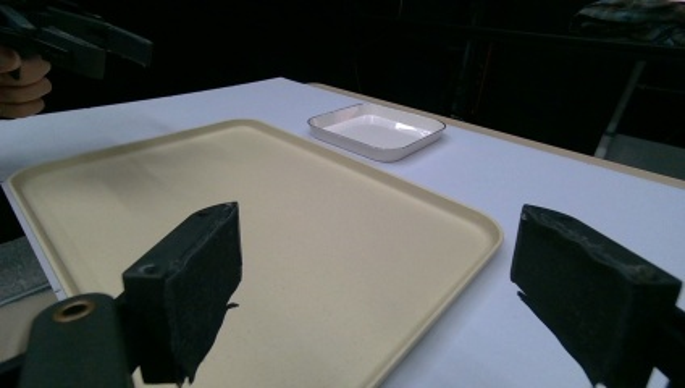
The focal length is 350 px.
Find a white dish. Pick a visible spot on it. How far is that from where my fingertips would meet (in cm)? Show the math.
Where the fingertips would meet: at (369, 214), depth ≈ 11.2 cm
White dish: at (377, 131), depth ≈ 50.2 cm
Forward = object depth − fingertip depth = 50.2 − 11.2 = 39.0 cm
Right of the fingertips ≈ 4.2 cm
Down from the fingertips ≈ -9.5 cm
Distance = √(forward² + right² + down²) = √(39.0² + 4.2² + (-9.5)²) = 40.4 cm
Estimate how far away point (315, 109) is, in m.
0.58
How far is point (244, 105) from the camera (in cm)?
58.9
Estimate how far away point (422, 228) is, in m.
0.29
